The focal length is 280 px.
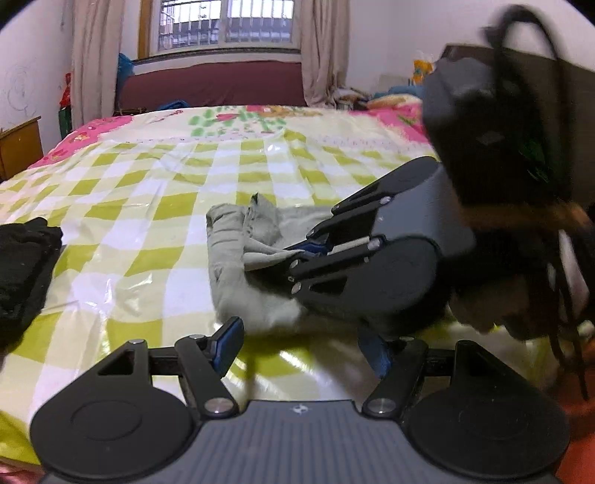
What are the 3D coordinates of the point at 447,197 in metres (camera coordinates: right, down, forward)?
(0.067, -0.028, 0.112)

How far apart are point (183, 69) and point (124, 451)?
2463 mm

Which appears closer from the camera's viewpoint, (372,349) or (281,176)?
(372,349)

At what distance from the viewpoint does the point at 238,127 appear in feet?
2.501

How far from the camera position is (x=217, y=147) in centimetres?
59.1

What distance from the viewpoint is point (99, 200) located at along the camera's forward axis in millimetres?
337

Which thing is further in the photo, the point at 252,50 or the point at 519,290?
the point at 252,50

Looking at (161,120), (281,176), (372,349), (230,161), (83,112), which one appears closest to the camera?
(372,349)

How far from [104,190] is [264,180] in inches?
10.78

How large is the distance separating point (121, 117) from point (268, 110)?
0.761m

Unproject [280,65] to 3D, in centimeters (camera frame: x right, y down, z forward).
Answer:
(-15.9, -155.8, 183.6)

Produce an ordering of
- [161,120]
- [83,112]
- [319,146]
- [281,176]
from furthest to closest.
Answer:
[83,112] > [161,120] > [319,146] > [281,176]

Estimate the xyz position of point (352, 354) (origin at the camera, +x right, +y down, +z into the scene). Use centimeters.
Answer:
(3.6, 6.5, 17.9)

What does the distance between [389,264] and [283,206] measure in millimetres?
262

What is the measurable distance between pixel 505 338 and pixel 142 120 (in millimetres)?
1325

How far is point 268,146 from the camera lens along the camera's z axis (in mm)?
597

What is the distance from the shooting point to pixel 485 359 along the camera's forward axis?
0.073 m

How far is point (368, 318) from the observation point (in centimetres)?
10.4

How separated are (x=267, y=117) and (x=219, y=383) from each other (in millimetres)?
1034

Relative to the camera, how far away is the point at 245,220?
0.774ft

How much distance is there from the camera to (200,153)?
1.821 feet

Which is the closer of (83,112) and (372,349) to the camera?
(372,349)

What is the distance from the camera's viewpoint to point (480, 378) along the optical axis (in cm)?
6.2
